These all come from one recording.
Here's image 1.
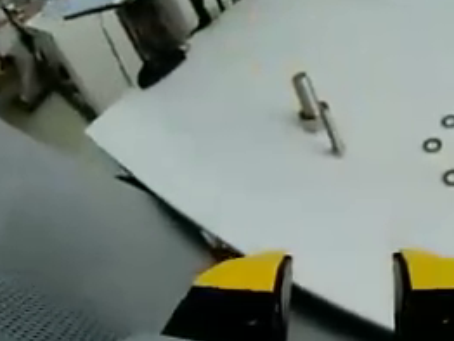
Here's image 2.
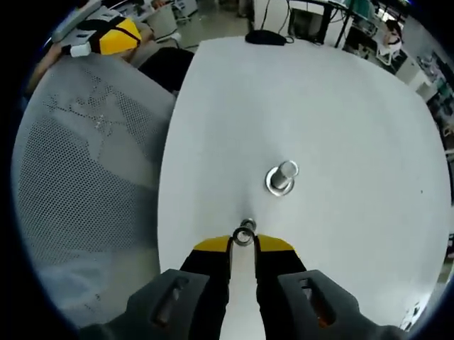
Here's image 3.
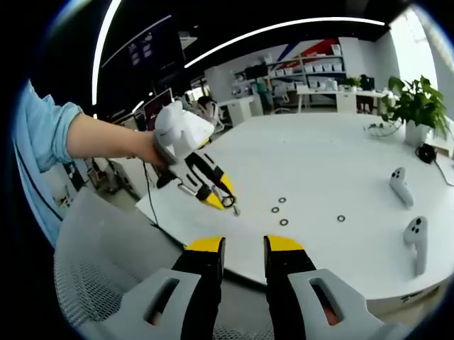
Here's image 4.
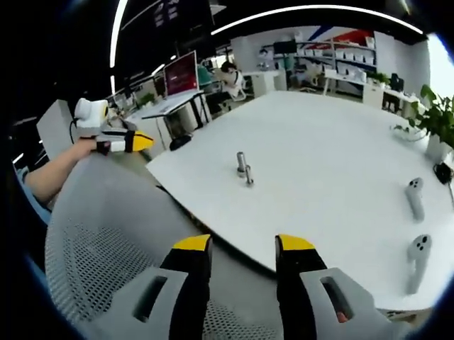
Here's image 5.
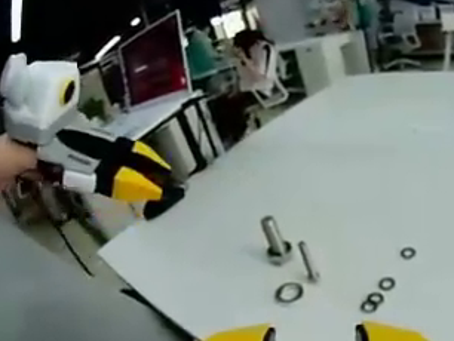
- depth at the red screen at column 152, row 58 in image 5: 91.7 centimetres
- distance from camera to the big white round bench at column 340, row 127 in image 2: 21.0 centimetres
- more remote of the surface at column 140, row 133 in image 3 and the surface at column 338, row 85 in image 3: The surface at column 338, row 85 in image 3
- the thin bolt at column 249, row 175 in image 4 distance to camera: 35.6 centimetres
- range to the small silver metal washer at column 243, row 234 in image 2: 12.8 centimetres
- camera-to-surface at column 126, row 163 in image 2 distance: 19.5 centimetres
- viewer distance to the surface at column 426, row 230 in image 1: 26.8 centimetres
